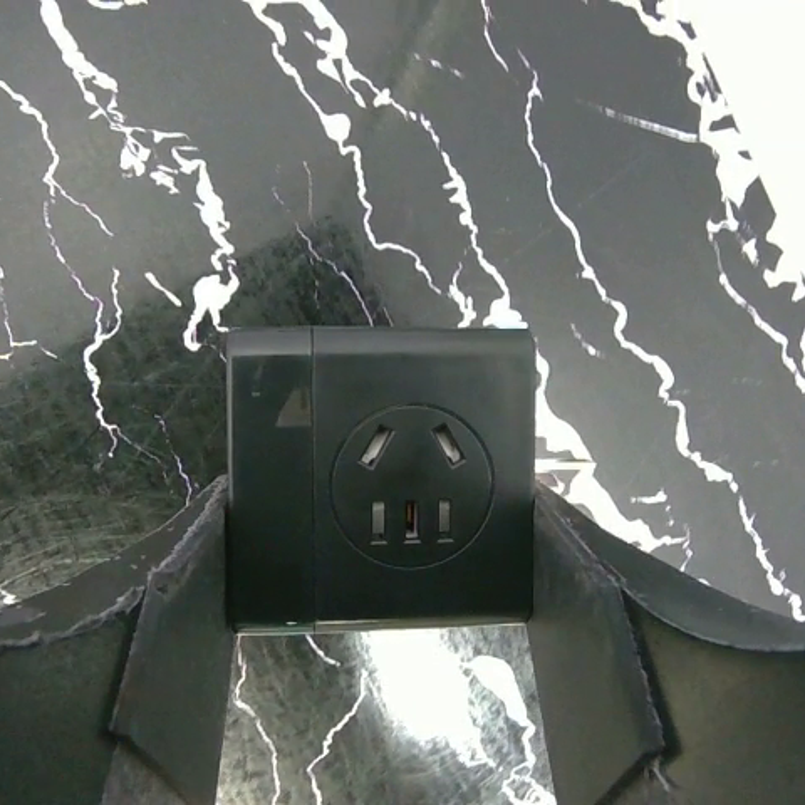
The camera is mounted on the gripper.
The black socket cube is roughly six centimetres across.
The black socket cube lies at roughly twelve centimetres from the camera.
